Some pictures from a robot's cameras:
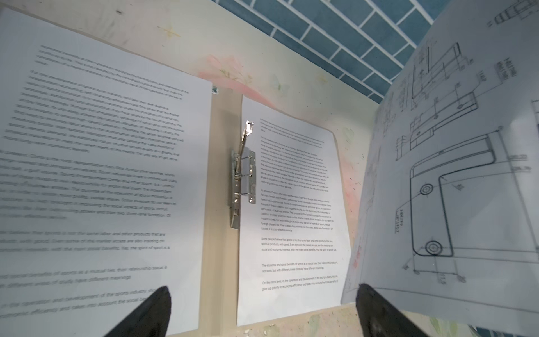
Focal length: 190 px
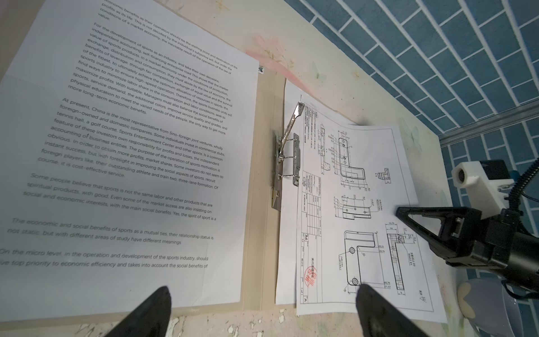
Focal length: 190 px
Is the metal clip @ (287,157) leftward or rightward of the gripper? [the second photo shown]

right

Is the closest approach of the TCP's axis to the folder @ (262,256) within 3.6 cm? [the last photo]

no

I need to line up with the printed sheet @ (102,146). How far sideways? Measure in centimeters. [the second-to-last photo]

left by 16.5 cm

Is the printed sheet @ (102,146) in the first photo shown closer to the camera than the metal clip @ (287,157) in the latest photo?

yes

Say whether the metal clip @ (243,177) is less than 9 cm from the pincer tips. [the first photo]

no

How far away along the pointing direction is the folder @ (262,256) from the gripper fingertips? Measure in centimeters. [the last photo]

10.1 cm

